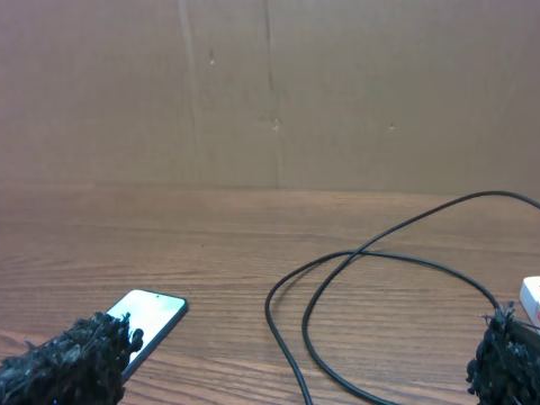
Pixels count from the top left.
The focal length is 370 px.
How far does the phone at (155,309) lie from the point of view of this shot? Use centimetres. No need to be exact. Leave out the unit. 38
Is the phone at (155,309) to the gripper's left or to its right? left
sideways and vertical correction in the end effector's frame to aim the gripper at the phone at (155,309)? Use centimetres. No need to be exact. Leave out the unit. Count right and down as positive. -16, 19
